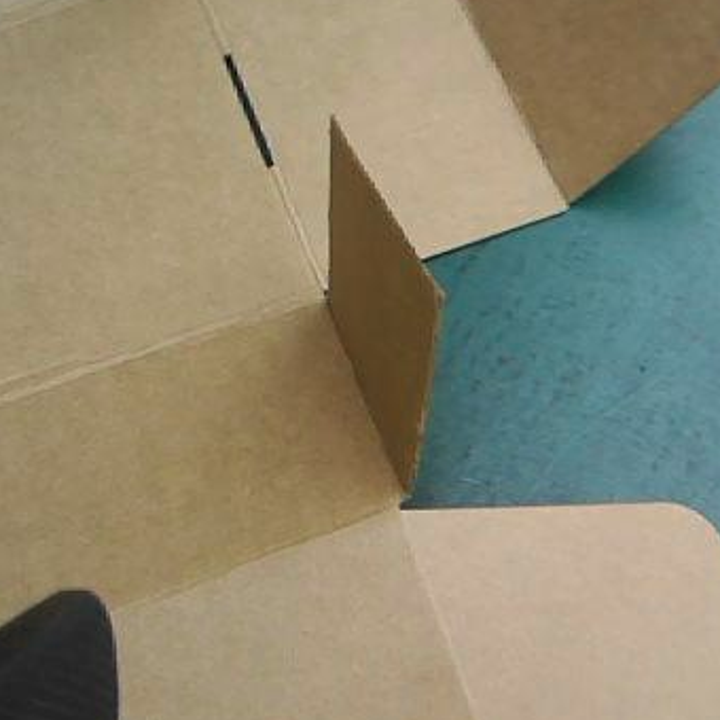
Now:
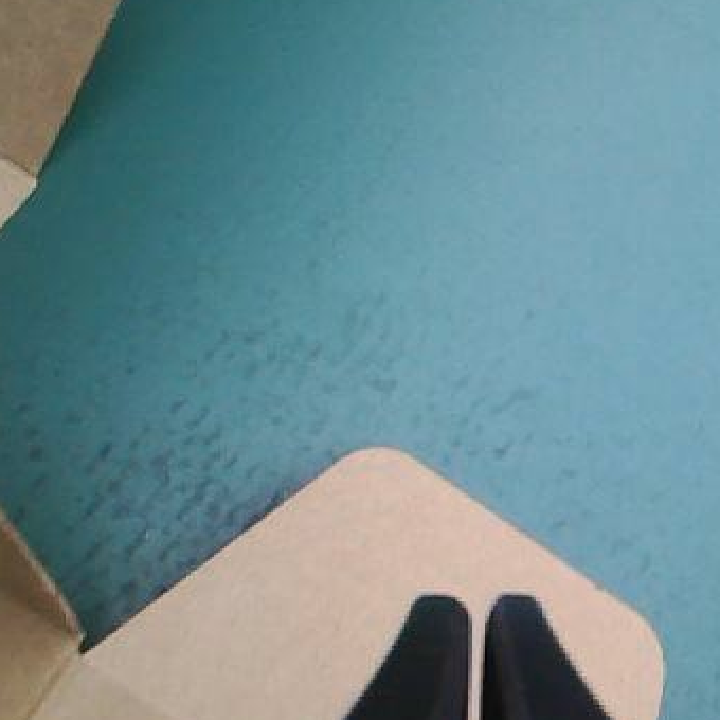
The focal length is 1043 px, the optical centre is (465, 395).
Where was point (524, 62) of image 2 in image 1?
out of view
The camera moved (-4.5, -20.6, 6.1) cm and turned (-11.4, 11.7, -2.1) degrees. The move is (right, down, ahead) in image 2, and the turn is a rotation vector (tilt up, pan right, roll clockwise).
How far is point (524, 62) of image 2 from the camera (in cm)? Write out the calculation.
Same point in image 1: out of view, so can't triangulate
Estimated depth ≈ 37.0 cm
